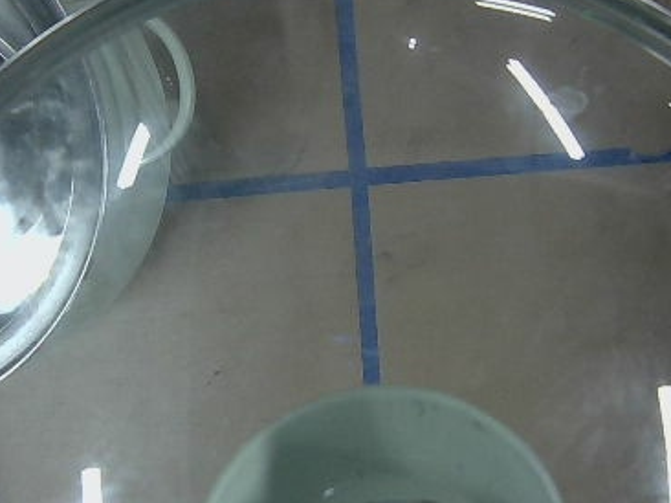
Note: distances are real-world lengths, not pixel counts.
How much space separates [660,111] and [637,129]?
1.6cm

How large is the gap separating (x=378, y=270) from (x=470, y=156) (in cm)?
8.2

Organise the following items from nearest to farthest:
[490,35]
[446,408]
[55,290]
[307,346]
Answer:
1. [446,408]
2. [55,290]
3. [490,35]
4. [307,346]

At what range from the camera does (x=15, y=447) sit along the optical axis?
51.3 centimetres

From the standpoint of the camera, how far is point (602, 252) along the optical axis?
0.483m

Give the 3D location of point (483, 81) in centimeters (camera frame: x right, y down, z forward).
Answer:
(8.1, -9.3, 46.7)

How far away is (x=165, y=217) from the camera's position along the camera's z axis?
486 millimetres

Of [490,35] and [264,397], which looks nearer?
[490,35]

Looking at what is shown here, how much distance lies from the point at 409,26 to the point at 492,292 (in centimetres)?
15.6

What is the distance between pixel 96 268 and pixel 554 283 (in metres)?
0.256

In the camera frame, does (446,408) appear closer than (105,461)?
Yes

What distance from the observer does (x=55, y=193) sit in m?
0.419

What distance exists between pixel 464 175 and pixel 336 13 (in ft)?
0.372

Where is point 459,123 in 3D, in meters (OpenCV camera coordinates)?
(0.069, -0.071, 0.472)

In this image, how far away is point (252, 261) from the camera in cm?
48.8

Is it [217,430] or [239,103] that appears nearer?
[239,103]

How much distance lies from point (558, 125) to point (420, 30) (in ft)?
0.303

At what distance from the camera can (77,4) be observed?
1.213ft

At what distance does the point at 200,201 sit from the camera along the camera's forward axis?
483 mm

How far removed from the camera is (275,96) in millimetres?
471

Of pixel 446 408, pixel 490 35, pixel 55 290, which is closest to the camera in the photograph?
pixel 446 408

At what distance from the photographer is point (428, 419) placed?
0.159m

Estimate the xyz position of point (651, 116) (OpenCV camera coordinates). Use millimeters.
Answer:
(173, -74, 466)
